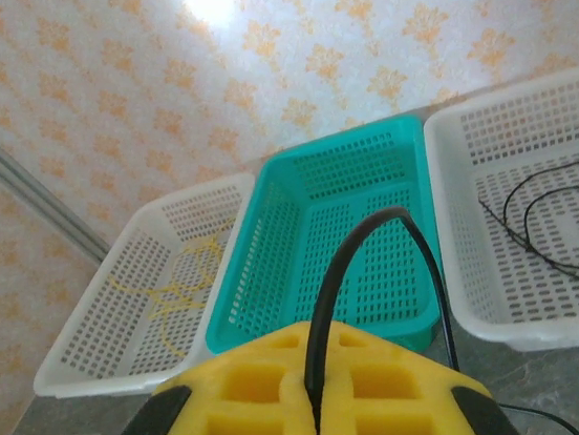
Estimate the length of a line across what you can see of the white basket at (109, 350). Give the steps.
True size ≈ 35.6 cm
Opposite edges: (106, 393), (236, 175)
Size in the image = √((236 - 106)² + (393 - 175)²) = 254 px
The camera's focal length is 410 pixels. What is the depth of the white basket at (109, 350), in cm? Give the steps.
Distance = focal length · true size / size in the image = 410 · 35.6 / 254 = 57.5 cm
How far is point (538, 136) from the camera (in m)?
0.561
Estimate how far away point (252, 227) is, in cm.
57.6
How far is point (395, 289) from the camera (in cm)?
51.5
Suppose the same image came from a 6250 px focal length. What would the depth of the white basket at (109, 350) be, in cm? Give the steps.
Distance = focal length · true size / size in the image = 6250 · 35.6 / 254 = 876.0 cm
